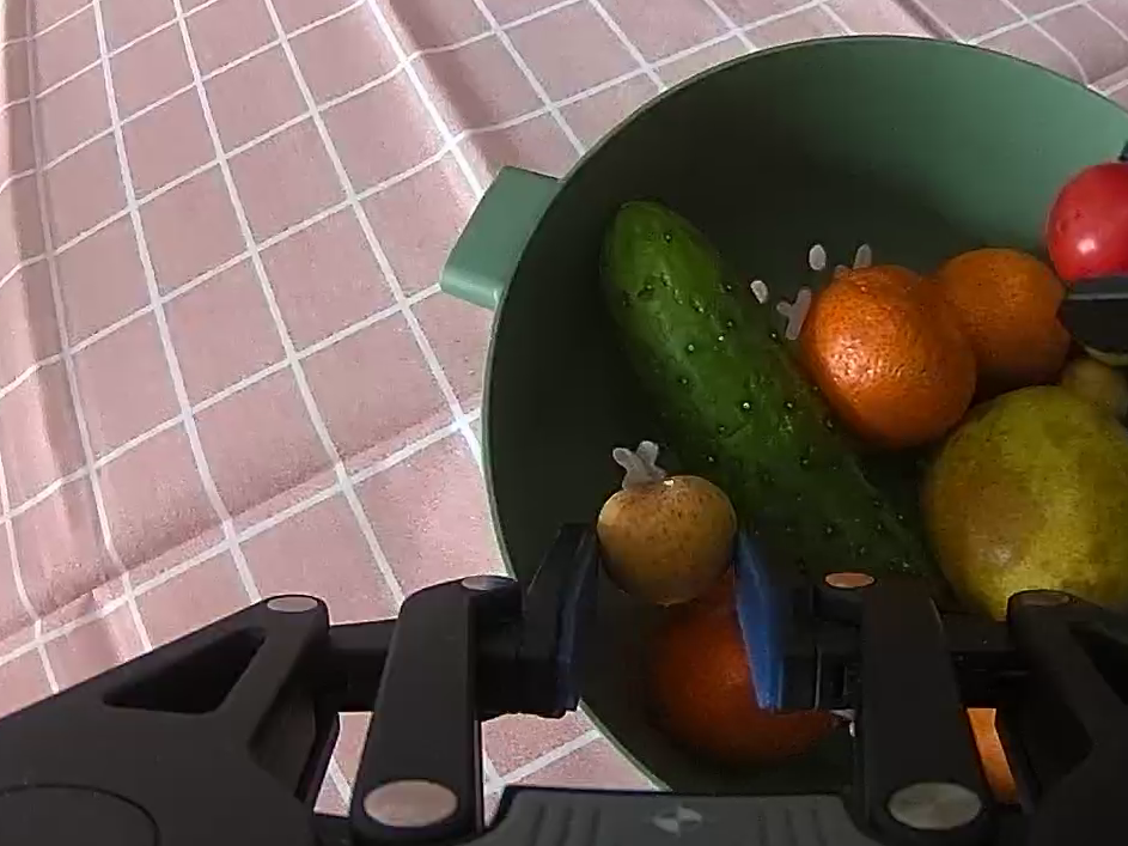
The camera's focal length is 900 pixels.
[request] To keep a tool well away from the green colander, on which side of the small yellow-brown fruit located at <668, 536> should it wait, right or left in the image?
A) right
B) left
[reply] B)
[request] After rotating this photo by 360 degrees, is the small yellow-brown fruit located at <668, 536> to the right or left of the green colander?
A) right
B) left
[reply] B)
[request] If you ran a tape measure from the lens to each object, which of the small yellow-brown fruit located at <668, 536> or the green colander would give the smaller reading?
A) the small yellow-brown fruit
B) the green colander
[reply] A)
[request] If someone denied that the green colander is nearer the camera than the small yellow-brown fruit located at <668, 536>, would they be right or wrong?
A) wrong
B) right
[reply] B)
